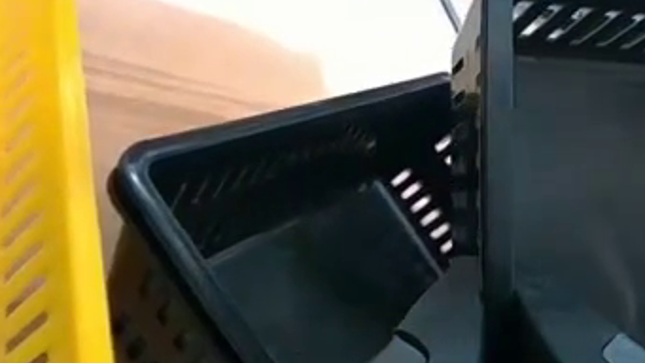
Along the viewing direction, how far away is the spot at (x=581, y=276)? -> 167 millimeters
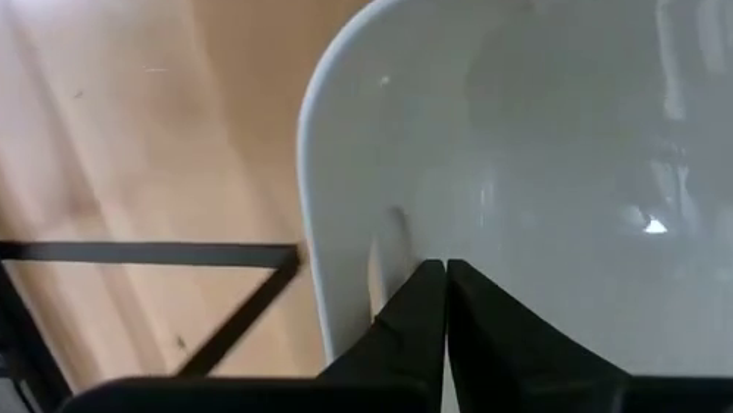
Along the viewing direction, how far away is the spot at (x=669, y=69)? -> 132 millimeters
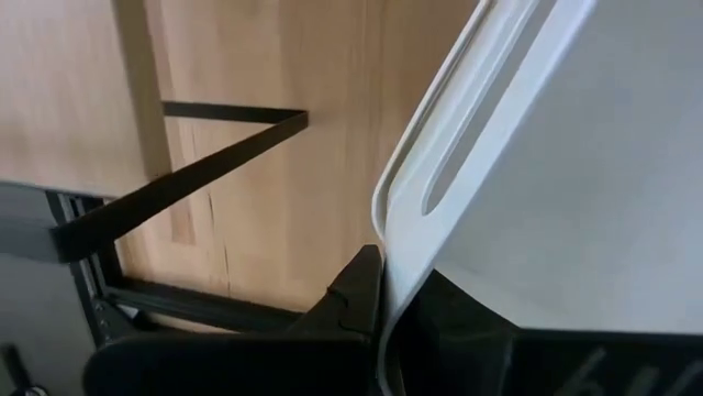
Along the viewing direction, how far away is the spot at (x=249, y=304)? -> 328 millimeters
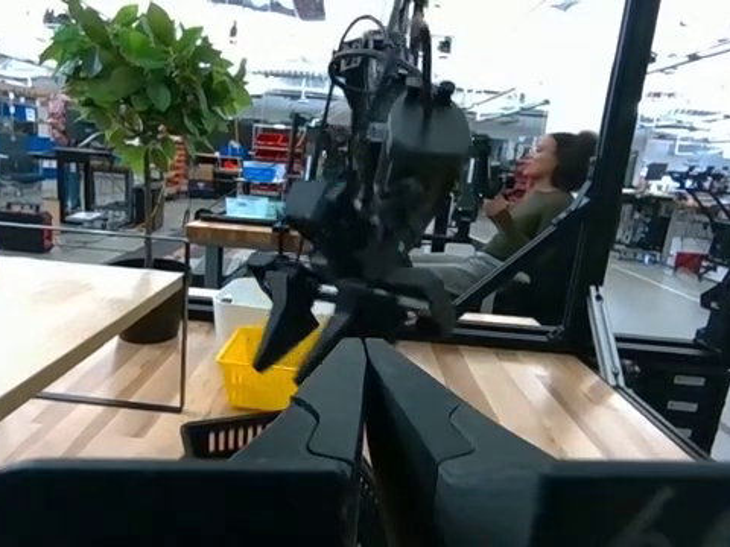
Along the viewing direction, how far away is the spot at (x=543, y=56)? -> 4065 millimeters
